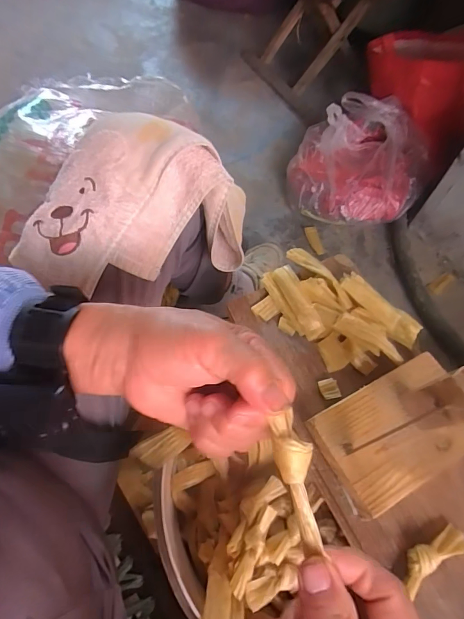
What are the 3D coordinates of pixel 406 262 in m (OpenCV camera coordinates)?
(0.379, -0.102, 0.836)

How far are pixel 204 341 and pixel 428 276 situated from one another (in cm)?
80.7

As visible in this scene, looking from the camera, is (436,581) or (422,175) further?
(422,175)

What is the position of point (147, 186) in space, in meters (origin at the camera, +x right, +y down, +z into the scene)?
(-0.070, -0.102, 0.319)

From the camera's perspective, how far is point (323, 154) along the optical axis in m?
0.860

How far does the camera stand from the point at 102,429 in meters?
0.355

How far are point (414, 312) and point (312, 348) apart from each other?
19.88 inches

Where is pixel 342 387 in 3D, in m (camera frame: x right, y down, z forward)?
(0.109, 0.077, 0.381)

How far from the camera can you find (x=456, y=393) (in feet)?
0.873

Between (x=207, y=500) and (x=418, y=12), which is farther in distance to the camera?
(x=418, y=12)

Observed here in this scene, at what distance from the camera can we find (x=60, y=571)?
24.4 centimetres

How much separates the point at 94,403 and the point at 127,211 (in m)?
0.176

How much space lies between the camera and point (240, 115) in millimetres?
1083

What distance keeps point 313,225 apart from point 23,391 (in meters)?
0.769

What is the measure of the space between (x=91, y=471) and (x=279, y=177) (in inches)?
32.33

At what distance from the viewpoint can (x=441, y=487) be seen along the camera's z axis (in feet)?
1.122

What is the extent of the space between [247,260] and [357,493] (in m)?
0.480

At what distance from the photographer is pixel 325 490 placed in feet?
1.132

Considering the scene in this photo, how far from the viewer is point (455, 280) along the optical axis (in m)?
0.866

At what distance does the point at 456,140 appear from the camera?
83.5 centimetres

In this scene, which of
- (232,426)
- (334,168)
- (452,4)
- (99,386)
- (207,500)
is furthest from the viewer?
(452,4)

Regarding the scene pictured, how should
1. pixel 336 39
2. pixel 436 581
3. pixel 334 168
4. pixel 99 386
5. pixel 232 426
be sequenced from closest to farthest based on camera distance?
pixel 232 426
pixel 99 386
pixel 436 581
pixel 334 168
pixel 336 39

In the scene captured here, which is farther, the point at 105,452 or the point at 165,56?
the point at 165,56
